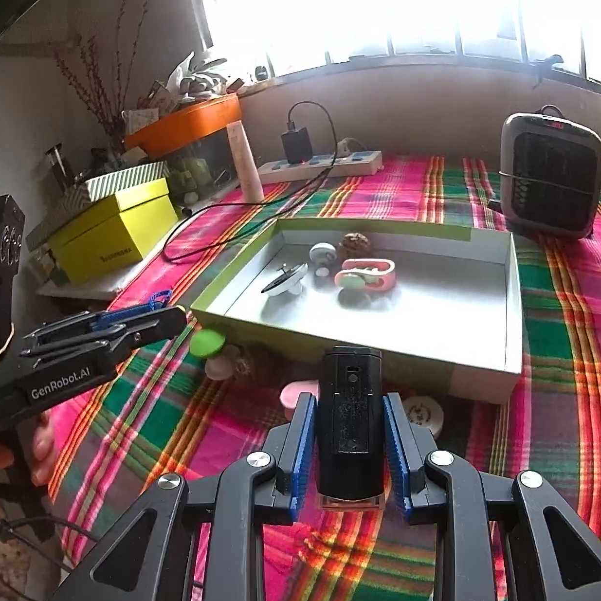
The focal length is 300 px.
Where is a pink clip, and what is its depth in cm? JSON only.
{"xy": [373, 275], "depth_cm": 23.8}
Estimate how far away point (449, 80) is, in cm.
41.2
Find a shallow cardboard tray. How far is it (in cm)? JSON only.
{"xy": [446, 330], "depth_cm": 20.7}
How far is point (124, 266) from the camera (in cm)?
41.9
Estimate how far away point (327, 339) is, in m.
0.176
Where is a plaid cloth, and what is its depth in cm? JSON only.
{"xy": [592, 407], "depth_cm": 14.2}
